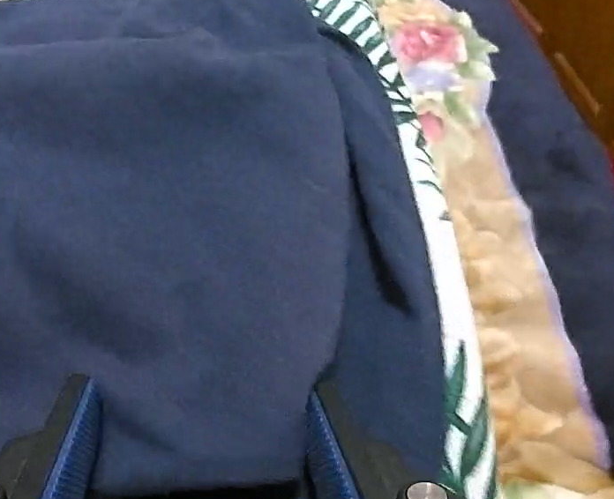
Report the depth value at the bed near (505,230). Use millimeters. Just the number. 513
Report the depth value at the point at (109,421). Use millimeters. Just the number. 105
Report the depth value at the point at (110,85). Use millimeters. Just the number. 147
